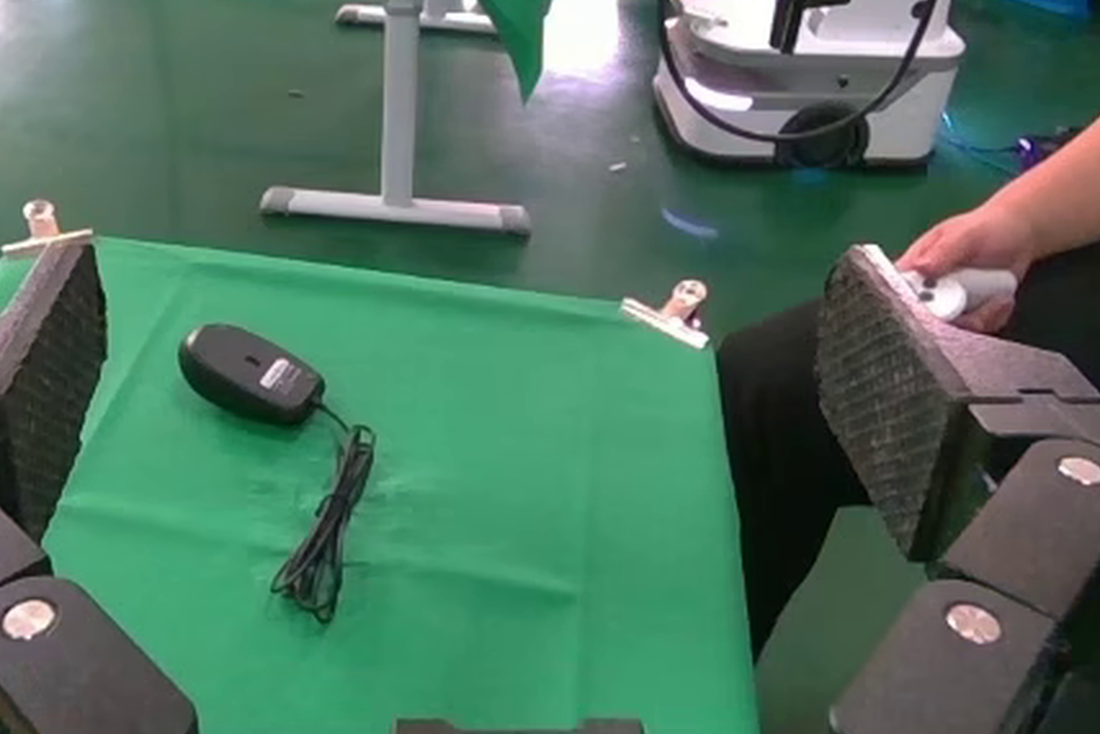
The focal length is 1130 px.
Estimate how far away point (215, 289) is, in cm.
91.5
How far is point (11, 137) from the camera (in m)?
2.836
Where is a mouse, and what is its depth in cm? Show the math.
Pixel: (251, 372)
Edges: (182, 342), (313, 408)
Size in pixels = sqrt((313 - 182)^2 + (408 - 342)^2) = 147 px
Physical size ≈ 10.9 cm
Distance = focal length * physical size / size in pixels = 1130 * 10.9 / 147 = 83.8 cm
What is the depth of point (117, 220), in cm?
255.1
